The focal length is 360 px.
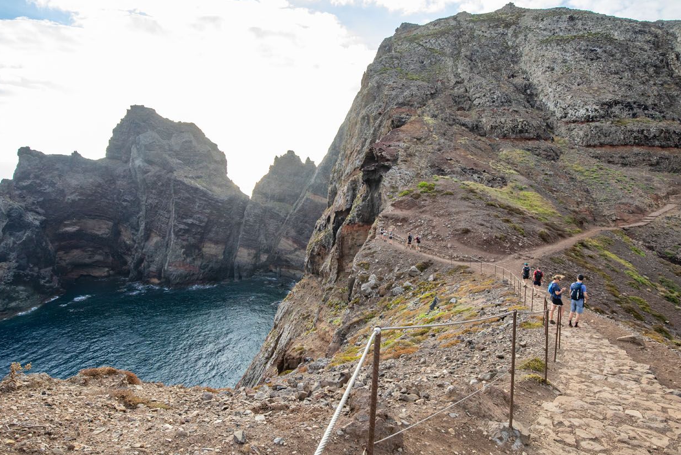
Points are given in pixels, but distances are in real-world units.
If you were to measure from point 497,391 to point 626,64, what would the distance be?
290 ft

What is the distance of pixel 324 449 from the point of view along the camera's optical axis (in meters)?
8.43

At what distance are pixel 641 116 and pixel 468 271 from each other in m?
59.8

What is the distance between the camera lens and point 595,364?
1366 centimetres

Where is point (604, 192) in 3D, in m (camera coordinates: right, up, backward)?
(37.89, 5.08, -51.64)

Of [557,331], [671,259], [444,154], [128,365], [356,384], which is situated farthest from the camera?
[128,365]

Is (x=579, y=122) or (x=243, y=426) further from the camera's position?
(x=579, y=122)

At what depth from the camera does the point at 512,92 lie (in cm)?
7406

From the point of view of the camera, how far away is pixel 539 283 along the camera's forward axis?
23.8 metres

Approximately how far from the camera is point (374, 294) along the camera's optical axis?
98.2ft

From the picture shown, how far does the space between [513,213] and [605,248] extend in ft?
30.8

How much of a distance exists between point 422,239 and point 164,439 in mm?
29231

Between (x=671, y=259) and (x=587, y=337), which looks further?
(x=671, y=259)

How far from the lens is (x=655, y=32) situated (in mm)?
78426

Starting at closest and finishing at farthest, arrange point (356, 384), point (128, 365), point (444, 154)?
point (356, 384) → point (444, 154) → point (128, 365)

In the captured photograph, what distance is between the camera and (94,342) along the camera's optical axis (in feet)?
233

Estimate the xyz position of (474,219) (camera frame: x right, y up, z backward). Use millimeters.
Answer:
(13275, 840, -35571)

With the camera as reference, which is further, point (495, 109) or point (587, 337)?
point (495, 109)

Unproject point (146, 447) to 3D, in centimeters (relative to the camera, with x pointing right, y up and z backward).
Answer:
(-424, -478, -806)

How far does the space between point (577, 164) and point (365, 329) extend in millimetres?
52156

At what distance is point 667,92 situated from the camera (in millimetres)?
66572

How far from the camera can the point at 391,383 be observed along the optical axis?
12481mm

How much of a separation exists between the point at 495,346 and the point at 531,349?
1.41 metres
